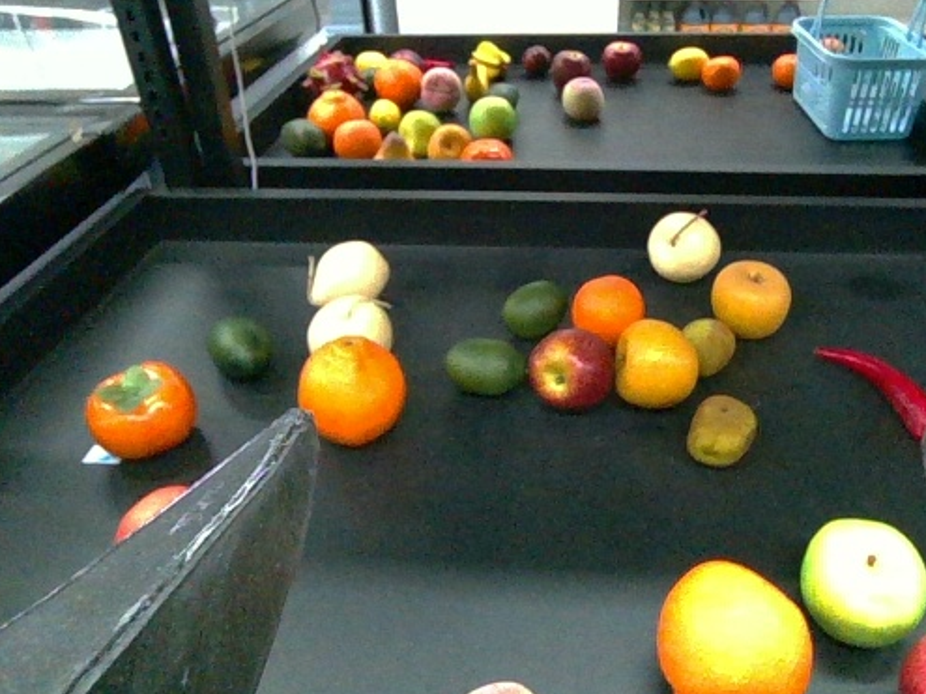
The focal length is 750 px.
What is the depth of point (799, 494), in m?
0.65
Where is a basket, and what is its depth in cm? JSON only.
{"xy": [863, 90], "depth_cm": 142.2}
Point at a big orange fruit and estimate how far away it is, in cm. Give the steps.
Position in the image: (734, 638)
Opposite edges: (657, 636), (809, 636)
Span in pixels = 809 - 657 = 152 px
Actual span ≈ 9.4 cm
Distance from the camera = focal length * actual span / span in pixels = 750 * 9.4 / 152 = 46.4 cm
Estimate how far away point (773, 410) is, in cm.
74.9
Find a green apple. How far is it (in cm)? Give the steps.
Position in the image: (863, 573)
Opposite edges: (865, 520), (865, 646)
Span in pixels = 646 - 520 = 126 px
Actual span ≈ 8.4 cm
Distance from the camera = focal length * actual span / span in pixels = 750 * 8.4 / 126 = 50.0 cm
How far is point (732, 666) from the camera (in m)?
0.45
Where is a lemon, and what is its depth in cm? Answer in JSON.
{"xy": [689, 62], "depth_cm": 183.6}
